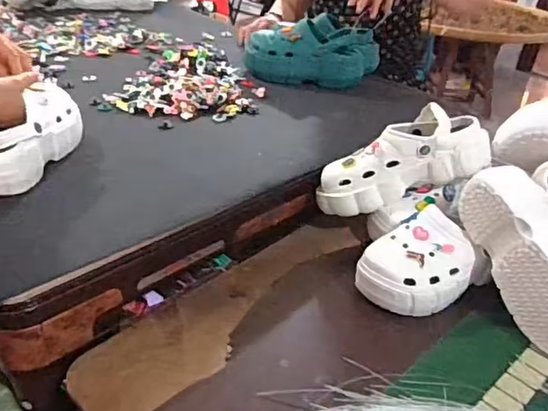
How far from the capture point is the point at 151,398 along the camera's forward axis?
0.587m

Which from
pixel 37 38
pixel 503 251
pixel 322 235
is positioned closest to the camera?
pixel 503 251

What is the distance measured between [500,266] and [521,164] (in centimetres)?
17.1

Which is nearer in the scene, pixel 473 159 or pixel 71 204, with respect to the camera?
pixel 71 204

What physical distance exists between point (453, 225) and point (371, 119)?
310 millimetres

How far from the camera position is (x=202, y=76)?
1137 mm

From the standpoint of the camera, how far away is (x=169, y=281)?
2.515ft

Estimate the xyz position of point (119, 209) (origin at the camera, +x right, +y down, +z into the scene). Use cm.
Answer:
(-21.1, 0.5, 72.8)

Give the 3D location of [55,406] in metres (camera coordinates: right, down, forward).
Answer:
(-0.269, 0.247, 0.655)

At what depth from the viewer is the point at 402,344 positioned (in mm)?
689

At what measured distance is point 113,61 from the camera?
3.973ft

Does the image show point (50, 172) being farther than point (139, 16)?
No

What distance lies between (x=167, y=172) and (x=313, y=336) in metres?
0.327

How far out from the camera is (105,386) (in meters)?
0.594

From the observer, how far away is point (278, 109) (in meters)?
1.022

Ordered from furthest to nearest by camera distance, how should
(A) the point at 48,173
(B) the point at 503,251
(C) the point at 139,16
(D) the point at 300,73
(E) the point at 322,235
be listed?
(C) the point at 139,16, (D) the point at 300,73, (E) the point at 322,235, (A) the point at 48,173, (B) the point at 503,251

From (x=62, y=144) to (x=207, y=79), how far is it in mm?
408

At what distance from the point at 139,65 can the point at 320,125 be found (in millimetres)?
488

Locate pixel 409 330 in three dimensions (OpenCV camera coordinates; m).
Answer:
(0.181, 0.166, 0.711)

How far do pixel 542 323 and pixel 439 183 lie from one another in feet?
0.827

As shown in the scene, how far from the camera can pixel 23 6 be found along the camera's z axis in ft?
4.895

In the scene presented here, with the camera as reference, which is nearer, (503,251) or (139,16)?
(503,251)

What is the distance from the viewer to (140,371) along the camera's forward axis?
0.611 m
